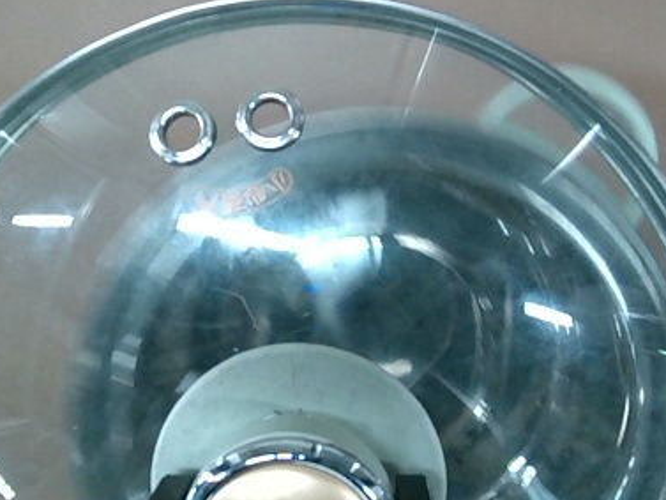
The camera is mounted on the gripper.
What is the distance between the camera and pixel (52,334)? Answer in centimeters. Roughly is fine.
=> I'd estimate 20 cm.
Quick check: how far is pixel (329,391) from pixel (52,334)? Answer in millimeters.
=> About 93 mm, straight-line.
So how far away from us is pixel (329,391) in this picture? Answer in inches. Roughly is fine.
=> 6 in from the camera.
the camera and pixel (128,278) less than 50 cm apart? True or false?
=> true
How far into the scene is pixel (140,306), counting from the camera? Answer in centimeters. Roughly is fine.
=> I'd estimate 20 cm.
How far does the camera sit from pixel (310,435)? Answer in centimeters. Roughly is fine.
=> 14 cm from the camera.
